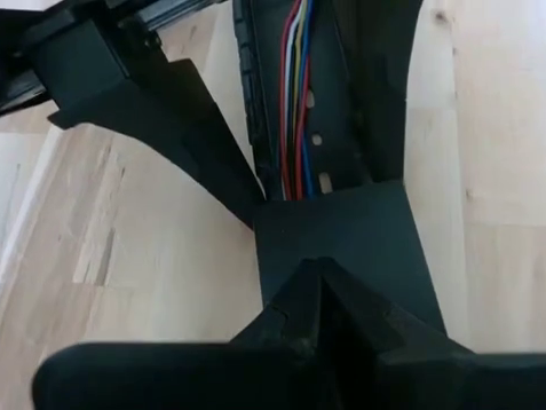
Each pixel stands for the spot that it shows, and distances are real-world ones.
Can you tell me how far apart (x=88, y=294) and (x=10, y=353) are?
0.039 m

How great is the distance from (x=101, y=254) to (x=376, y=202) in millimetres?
117

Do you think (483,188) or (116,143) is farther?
(116,143)

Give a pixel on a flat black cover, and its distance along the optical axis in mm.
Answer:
[343, 246], 125 mm

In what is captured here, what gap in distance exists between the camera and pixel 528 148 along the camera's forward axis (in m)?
0.141

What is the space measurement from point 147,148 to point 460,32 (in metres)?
0.154

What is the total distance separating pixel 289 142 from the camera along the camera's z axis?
0.144 m

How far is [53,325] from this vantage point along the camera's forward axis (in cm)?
15.4

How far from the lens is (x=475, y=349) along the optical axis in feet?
0.401

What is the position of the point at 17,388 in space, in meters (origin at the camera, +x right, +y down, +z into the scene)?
(-0.101, 0.073, 0.148)

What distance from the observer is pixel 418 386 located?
0.147 feet

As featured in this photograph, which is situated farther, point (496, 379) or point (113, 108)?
point (113, 108)

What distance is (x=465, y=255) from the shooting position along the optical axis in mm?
132

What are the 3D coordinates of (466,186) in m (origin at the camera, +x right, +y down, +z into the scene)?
(0.075, -0.007, 0.141)

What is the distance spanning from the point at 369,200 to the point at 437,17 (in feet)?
0.348

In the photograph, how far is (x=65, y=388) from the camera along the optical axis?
35 millimetres

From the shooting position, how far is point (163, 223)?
0.527 feet

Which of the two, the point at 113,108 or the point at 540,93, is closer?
the point at 113,108
